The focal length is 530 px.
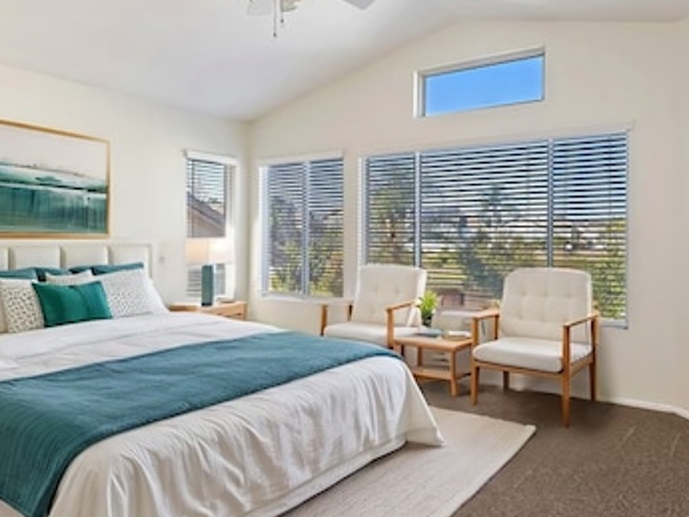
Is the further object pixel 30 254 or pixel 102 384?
pixel 30 254

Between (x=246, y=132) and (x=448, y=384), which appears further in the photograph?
(x=246, y=132)

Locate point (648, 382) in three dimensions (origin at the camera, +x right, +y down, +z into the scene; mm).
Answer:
(2279, 924, 3701)

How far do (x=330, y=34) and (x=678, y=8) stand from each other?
2697mm

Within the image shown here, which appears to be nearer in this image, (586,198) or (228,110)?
(586,198)

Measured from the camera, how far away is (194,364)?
2886 millimetres

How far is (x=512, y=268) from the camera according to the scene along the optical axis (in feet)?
14.8

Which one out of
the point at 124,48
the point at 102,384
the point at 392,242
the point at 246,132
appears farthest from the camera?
the point at 246,132

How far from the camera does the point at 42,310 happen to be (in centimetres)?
389

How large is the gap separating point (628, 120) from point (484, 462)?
2679 mm

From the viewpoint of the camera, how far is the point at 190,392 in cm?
245

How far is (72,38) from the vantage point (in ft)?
13.8

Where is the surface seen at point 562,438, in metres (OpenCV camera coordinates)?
(1.40, 1.14, 3.25)

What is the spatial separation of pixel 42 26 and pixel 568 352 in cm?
426

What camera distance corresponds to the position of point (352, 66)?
5.26 meters

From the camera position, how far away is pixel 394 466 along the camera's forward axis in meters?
3.00

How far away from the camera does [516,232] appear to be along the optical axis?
175 inches

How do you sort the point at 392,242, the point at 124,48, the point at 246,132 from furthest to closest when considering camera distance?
the point at 246,132, the point at 392,242, the point at 124,48

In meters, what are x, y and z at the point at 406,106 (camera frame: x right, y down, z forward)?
(0.62, -1.46, 4.98)

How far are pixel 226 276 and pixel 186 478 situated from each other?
4234mm

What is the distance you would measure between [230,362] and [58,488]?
40.8 inches

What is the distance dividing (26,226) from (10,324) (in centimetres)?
112

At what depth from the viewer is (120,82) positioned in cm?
497
